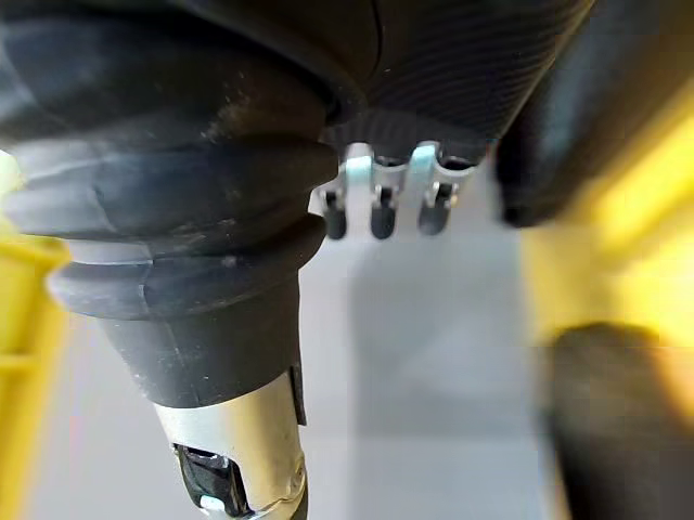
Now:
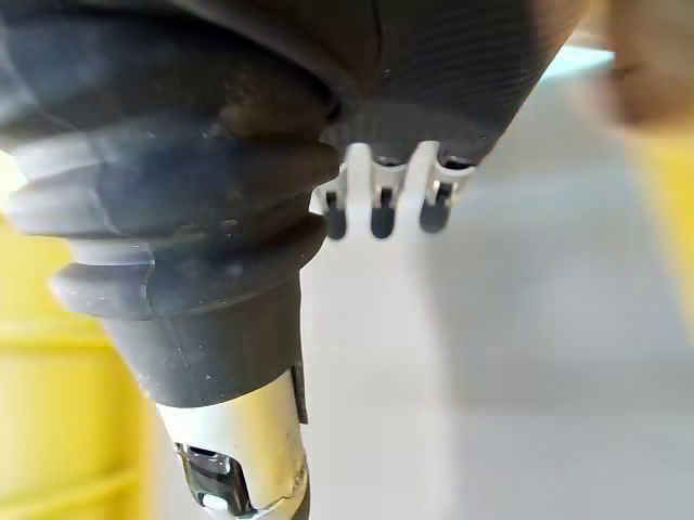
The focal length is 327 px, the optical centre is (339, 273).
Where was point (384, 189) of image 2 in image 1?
on the gripper
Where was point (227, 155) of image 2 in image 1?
on the gripper
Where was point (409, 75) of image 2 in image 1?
on the gripper
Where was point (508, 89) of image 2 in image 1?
on the gripper
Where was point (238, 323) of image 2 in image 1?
on the gripper
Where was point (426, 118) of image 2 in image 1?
on the gripper
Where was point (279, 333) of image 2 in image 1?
on the gripper
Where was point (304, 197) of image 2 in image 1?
on the gripper
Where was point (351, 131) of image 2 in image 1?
on the gripper
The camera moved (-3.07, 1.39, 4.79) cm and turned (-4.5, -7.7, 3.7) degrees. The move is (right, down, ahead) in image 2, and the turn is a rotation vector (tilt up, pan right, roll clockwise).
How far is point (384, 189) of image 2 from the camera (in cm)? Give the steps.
Same point in image 1: it moves with the camera, so can't triangulate
Estimated depth ≈ 16.7 cm
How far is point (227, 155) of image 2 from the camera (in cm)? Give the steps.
Same point in image 1: it moves with the camera, so can't triangulate
Estimated depth ≈ 5.3 cm
